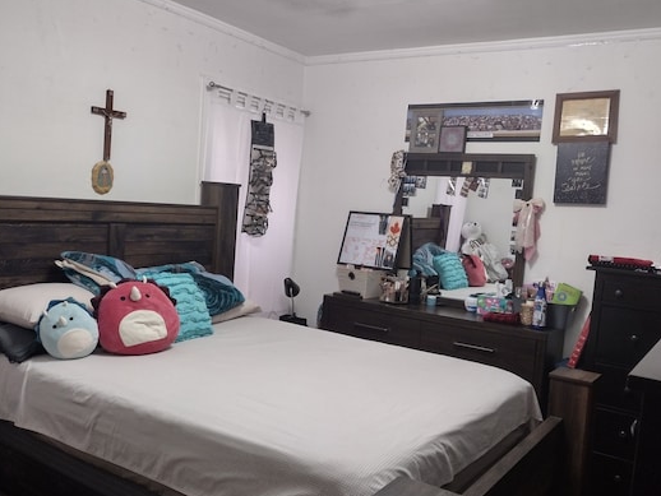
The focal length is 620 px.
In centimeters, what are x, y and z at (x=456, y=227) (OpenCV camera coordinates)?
(77, -12, 378)

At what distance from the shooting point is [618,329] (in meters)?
2.92

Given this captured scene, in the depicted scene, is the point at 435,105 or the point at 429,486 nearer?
the point at 429,486

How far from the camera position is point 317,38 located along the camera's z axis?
3.82 metres

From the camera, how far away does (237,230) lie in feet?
12.9

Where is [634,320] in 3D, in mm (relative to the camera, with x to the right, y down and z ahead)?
(1423, 340, 2881)

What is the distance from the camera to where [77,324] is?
2349 millimetres

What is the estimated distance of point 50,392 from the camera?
2.15 meters

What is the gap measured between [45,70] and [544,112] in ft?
8.47

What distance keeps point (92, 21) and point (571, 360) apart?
2880 millimetres

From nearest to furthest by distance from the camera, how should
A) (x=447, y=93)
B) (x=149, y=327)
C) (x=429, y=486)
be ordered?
(x=429, y=486) → (x=149, y=327) → (x=447, y=93)

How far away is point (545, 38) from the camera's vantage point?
3456 mm

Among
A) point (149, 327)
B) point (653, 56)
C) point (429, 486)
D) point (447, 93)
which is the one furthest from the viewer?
point (447, 93)

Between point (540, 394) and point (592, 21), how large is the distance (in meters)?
1.90

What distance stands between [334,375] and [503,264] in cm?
168

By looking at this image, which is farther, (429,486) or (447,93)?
(447,93)

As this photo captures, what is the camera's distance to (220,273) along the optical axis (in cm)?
360

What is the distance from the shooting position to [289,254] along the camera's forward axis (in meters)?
4.39

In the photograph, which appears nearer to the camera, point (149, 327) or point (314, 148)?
point (149, 327)

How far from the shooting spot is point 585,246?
11.0 ft

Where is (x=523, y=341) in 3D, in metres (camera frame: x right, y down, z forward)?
(0.99, 0.48, 3.15)

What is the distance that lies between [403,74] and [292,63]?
2.58 ft

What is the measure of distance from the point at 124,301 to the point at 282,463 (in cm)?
120
